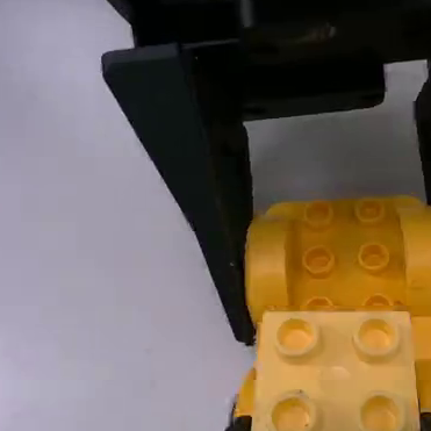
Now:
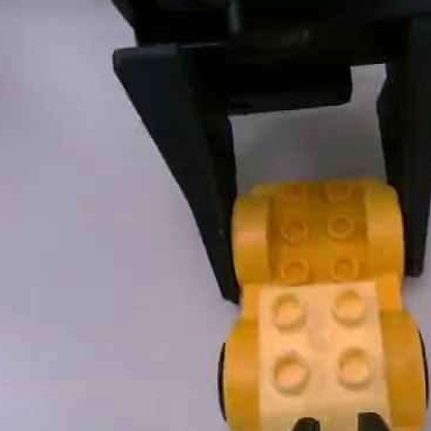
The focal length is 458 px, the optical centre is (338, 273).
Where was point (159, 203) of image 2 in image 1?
[171, 223]
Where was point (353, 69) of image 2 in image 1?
[388, 67]
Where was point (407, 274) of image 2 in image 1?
out of view
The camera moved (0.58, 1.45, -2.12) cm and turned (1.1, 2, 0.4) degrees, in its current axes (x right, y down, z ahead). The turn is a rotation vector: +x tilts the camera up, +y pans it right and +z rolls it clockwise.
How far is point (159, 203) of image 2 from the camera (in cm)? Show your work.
Same point in image 1: (171, 223)
Lens distortion: small
Corrected for the turn = (171, 223) rotated by (-1.1, -2, -0.4) degrees = (153, 233)
Shift in y = 233 - 203 = 30 px
Pixels from centre = 233 - 273 = -40 px
Depth = (focal length × move down - pixels from centre × move ahead) / shift = (458 × 1.45 - (-40) × (-2.12)) / 30 = (664.1 - 84.8) / 30 = 579.3 / 30 = 19.3 cm
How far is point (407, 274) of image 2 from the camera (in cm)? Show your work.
Same point in image 1: out of view, so can't triangulate
Estimated depth ≈ 16.6 cm
